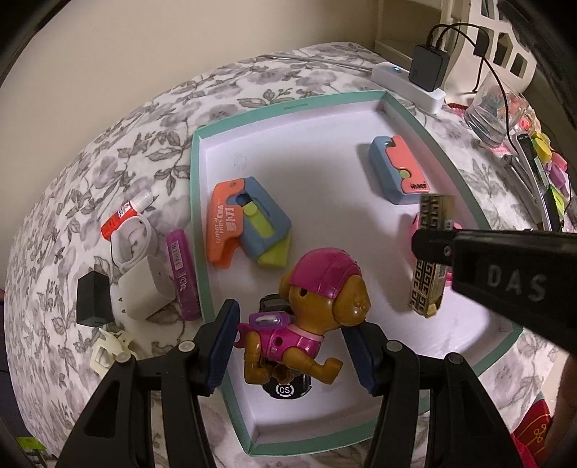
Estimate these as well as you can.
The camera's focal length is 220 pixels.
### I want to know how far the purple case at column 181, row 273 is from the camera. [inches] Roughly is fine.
about 6 in

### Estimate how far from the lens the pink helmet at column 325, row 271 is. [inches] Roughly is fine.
about 4 in

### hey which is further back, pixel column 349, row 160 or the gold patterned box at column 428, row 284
pixel column 349, row 160

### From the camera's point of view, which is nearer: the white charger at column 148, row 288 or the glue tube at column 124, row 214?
the white charger

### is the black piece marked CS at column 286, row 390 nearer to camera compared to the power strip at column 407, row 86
yes

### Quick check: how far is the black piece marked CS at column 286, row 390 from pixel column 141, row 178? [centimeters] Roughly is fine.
about 28 cm

